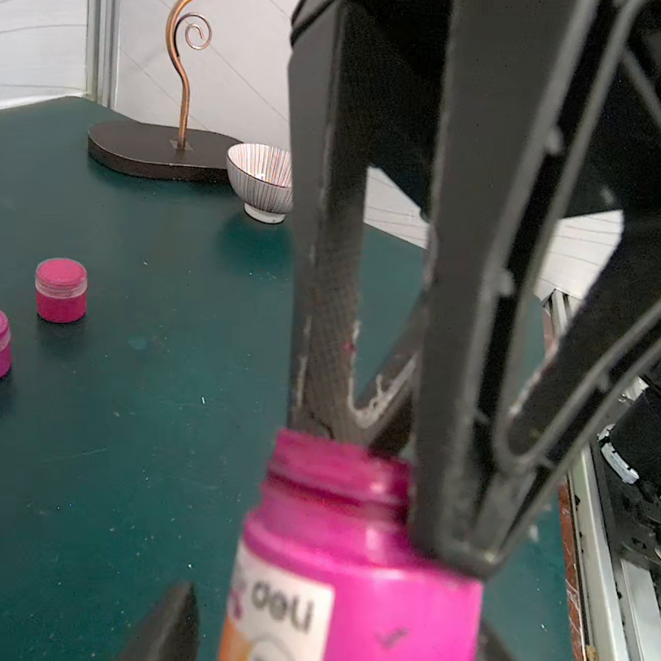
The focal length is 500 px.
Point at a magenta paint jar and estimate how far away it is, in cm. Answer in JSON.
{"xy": [349, 631], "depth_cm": 6.1}
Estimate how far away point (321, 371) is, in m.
0.085
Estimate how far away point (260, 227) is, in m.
0.577
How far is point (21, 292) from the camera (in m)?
0.384
